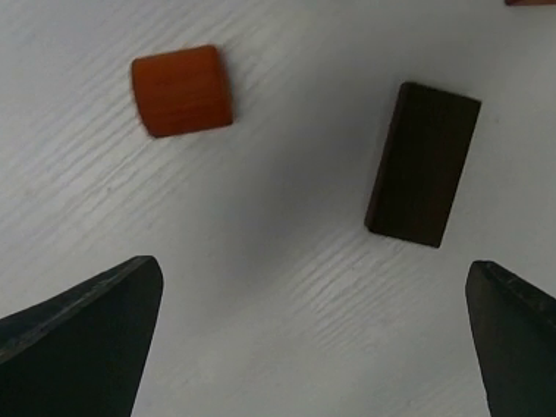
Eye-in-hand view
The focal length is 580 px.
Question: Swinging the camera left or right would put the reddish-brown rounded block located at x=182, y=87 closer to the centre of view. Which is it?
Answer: left

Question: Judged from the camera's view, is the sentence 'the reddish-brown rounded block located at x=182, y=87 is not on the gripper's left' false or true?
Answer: false

